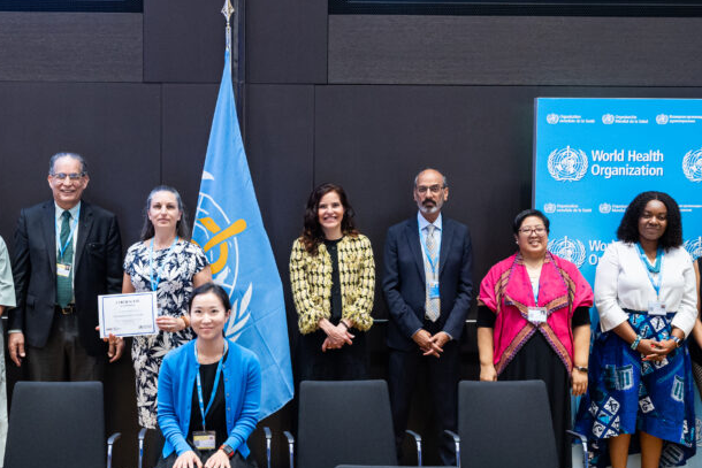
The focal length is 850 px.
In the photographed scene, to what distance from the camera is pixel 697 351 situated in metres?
5.05

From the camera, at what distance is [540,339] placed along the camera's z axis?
480 cm

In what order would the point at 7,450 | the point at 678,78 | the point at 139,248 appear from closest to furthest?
the point at 7,450 < the point at 139,248 < the point at 678,78

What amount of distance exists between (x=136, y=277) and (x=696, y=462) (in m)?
3.49

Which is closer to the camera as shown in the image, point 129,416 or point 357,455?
point 357,455

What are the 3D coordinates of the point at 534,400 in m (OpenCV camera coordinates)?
(0.85, 0.78, 4.03)

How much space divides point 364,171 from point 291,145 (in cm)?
48

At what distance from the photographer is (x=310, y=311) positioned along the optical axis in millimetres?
4792

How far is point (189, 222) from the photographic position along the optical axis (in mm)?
5227

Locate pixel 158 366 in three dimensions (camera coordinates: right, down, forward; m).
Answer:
(-1.04, 0.71, 4.47)

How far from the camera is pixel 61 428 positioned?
363 cm

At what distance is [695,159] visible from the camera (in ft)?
17.4

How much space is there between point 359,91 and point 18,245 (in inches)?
88.0

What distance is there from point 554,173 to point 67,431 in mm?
3149

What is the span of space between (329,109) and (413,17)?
2.50 feet

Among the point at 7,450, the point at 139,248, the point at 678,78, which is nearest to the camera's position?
the point at 7,450

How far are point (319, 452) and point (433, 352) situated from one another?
1281mm

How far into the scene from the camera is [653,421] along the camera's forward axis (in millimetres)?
4937

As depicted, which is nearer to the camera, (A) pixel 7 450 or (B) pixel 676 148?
(A) pixel 7 450

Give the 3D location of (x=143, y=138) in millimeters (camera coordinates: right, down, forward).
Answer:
(-1269, -585, 5089)

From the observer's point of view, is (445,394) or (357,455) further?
(445,394)

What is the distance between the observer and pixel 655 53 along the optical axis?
5517 millimetres

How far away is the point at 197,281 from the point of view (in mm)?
4528
